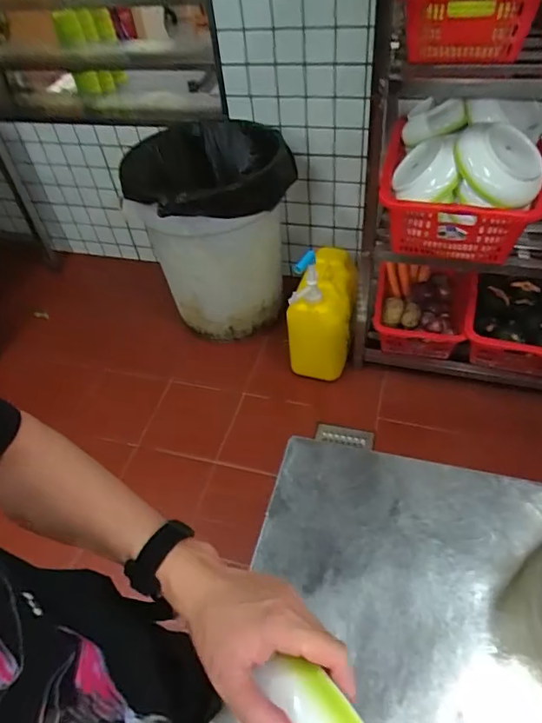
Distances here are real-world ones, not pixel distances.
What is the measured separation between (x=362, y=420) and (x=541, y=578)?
987 millimetres

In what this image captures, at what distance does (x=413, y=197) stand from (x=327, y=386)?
2.339ft

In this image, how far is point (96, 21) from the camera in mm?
1796

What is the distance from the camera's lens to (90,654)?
0.376 m

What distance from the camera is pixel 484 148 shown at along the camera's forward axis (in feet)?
3.614

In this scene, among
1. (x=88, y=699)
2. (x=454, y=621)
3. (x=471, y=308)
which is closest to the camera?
(x=88, y=699)

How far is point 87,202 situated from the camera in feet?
6.656

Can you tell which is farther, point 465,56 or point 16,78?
point 16,78

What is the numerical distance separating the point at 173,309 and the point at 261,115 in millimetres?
788

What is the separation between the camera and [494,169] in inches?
44.27

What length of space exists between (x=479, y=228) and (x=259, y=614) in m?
1.142

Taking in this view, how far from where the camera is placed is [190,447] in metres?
1.641

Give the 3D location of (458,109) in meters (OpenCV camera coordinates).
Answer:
(0.484, -0.651, 1.254)

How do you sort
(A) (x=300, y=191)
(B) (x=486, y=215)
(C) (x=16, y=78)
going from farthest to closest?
(C) (x=16, y=78), (A) (x=300, y=191), (B) (x=486, y=215)

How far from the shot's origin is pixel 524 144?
1130 millimetres

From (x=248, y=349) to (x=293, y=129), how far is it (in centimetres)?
75.5

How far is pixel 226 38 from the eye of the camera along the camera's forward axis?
1.346 m

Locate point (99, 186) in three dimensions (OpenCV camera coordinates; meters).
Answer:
(-0.683, -0.697, 1.931)

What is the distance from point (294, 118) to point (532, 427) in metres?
1.252

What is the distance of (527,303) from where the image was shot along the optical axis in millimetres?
1642

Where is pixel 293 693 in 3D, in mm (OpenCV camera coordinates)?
(16, 241, 352)

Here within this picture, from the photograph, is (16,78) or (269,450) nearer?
(269,450)

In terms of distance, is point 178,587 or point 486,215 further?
point 486,215
